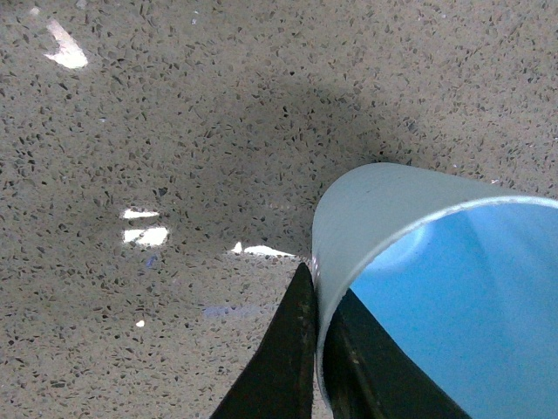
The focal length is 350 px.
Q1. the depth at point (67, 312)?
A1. It's 149 millimetres away.

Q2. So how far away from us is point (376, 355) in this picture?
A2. Roughly 66 millimetres.

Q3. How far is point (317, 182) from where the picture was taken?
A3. 160 millimetres or so.

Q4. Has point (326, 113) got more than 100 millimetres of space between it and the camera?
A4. yep

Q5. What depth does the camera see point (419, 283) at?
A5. It's 157 millimetres away.

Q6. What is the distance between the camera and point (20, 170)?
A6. The depth is 134 millimetres.

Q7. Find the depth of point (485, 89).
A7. It's about 167 millimetres away.

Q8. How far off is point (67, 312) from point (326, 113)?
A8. Looks like 142 millimetres.

